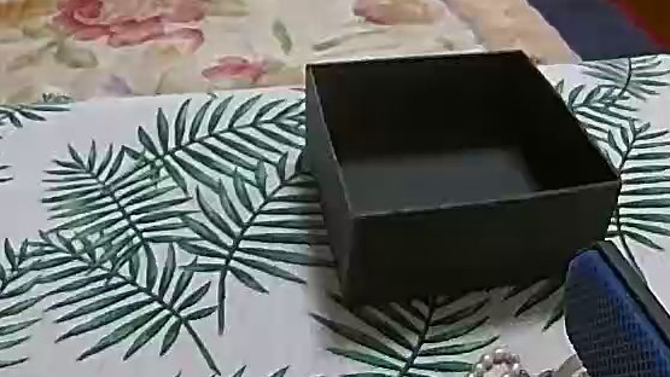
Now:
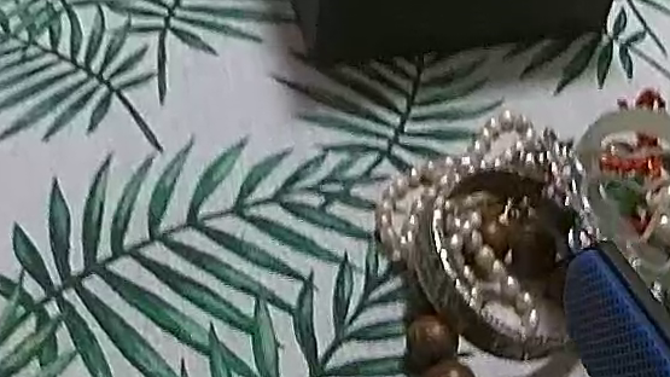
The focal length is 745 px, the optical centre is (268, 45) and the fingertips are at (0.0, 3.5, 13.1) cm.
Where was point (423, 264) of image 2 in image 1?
out of view
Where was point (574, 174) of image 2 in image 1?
out of view
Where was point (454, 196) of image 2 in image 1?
out of view
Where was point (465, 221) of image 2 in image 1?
out of view
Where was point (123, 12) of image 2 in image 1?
[191, 250]
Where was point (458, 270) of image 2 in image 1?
out of view
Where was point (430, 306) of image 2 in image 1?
out of view
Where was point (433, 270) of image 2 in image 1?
out of view
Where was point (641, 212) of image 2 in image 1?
out of view
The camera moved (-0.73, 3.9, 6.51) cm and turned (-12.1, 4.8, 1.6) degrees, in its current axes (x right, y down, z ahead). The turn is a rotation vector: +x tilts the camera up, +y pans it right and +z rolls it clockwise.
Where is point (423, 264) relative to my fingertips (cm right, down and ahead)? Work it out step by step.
In image 1: out of view, so can't triangulate
Estimated depth ≈ 18.6 cm
Right of the camera ≈ 4.1 cm
Down from the camera ≈ 5.7 cm
Offset = (right, down, depth) − fingertips = (4.1, 5.7, 18.6) − (0.0, 3.5, 13.1) = (4.1, 2.2, 5.5) cm
Is that point where the fingertips would close? no
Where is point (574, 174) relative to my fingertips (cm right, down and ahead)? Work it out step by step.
In image 1: out of view, so can't triangulate
Estimated depth ≈ 19.9 cm
Right of the camera ≈ 8.8 cm
Down from the camera ≈ 3.7 cm
Offset = (right, down, depth) − fingertips = (8.8, 3.7, 19.9) − (0.0, 3.5, 13.1) = (8.8, 0.2, 6.8) cm
Is that point where the fingertips would close? no
